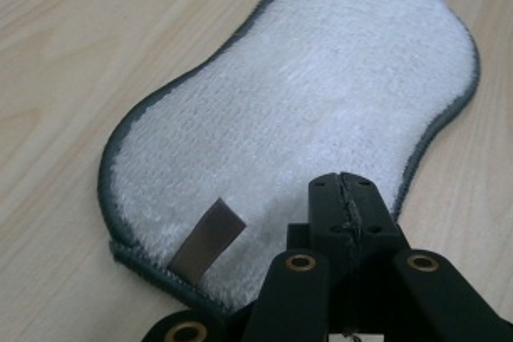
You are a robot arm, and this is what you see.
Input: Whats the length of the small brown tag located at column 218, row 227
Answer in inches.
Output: 1.0 in.
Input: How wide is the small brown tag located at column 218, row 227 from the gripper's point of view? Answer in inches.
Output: 0.4 in.
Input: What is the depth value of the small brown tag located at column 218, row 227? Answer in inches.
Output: 4.8 in.
